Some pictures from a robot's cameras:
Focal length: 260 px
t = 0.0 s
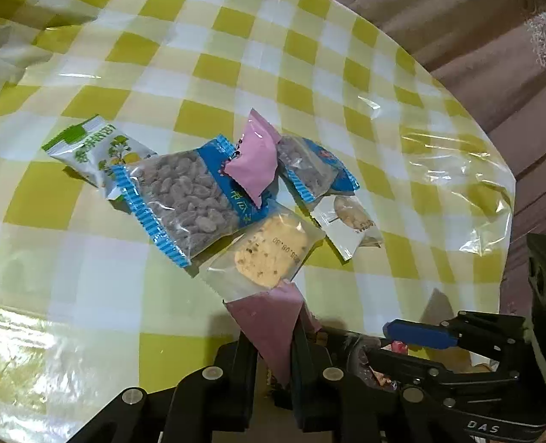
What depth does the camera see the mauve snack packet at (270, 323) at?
About 9.8 cm
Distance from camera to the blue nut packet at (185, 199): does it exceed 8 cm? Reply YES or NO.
YES
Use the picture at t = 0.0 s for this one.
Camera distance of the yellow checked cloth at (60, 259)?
About 11.5 cm
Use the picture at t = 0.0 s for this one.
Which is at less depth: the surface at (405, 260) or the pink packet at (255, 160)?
The pink packet at (255, 160)
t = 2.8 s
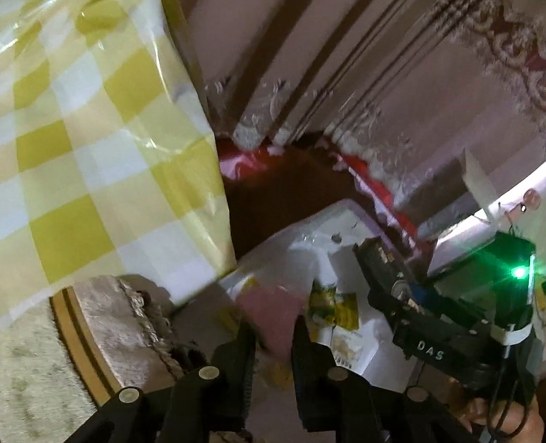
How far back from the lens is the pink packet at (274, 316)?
About 10.7 cm
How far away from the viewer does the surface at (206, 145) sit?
About 22.4 cm
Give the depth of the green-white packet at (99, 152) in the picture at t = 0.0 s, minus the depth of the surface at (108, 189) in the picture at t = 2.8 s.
-4.2 cm
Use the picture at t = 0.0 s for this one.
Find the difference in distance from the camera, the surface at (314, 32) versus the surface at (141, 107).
About 14.2 cm
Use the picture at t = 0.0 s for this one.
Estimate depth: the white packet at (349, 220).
About 23.5 cm
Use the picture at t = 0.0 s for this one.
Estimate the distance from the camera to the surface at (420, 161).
About 37.8 cm
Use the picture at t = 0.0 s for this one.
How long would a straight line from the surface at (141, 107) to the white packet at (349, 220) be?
About 21.8 cm
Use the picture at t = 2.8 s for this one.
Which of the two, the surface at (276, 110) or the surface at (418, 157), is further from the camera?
The surface at (418, 157)
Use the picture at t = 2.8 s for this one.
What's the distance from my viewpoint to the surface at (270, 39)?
About 63.9 cm
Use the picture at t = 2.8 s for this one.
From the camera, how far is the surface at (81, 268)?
About 14.1 cm
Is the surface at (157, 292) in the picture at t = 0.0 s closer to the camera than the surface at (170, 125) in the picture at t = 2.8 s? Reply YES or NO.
YES
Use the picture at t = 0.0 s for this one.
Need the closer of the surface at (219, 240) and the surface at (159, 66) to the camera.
The surface at (219, 240)
